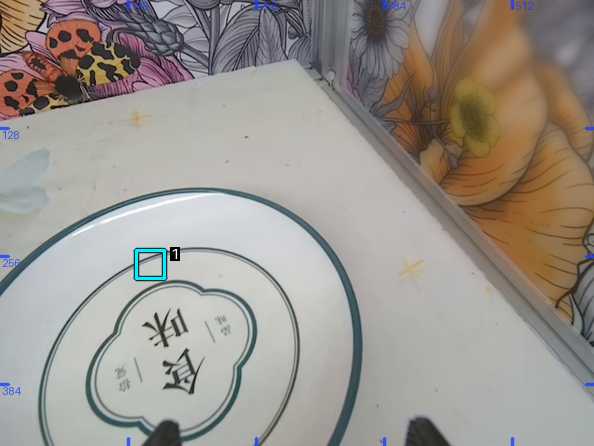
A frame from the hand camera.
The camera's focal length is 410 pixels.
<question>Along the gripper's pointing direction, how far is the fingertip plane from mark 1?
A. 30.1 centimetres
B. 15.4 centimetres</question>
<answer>B. 15.4 centimetres</answer>
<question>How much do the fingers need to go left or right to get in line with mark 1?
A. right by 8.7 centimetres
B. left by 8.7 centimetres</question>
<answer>B. left by 8.7 centimetres</answer>
